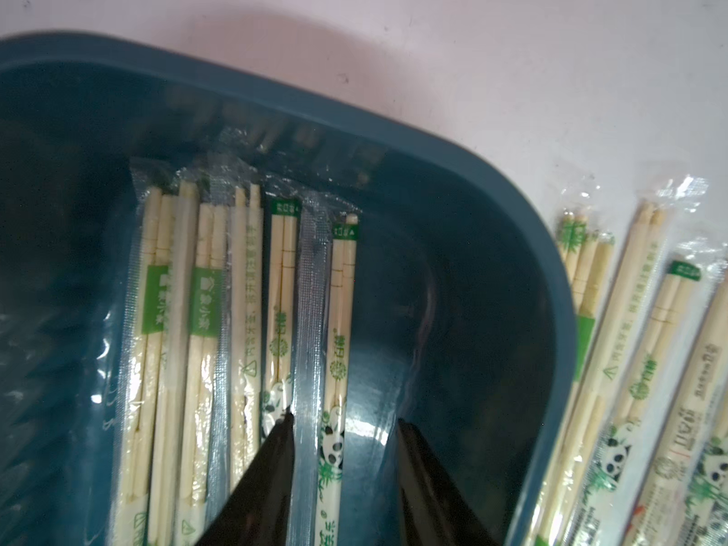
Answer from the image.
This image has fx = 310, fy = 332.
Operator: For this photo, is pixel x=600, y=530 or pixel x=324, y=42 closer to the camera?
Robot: Pixel x=324, y=42
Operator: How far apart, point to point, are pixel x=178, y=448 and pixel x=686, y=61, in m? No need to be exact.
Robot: 0.27 m
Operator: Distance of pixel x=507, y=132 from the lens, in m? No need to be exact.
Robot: 0.13 m
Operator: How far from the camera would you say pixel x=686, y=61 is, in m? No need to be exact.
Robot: 0.14 m
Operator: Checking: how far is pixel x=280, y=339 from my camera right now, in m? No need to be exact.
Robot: 0.13 m
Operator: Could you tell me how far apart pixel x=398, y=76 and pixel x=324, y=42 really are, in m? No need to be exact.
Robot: 0.03 m
